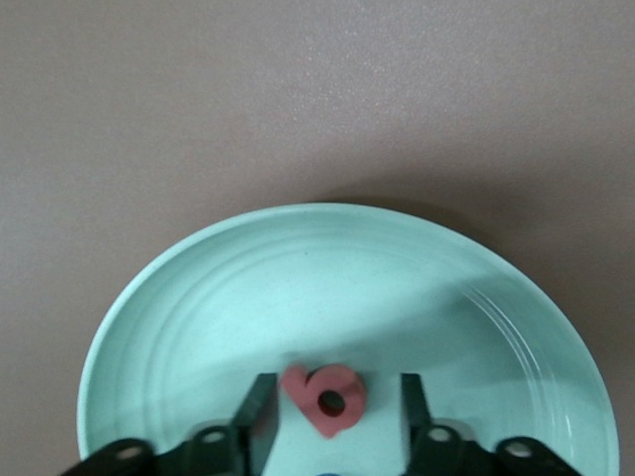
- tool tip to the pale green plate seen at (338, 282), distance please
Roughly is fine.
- About 4 cm
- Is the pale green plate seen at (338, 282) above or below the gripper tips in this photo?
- Above
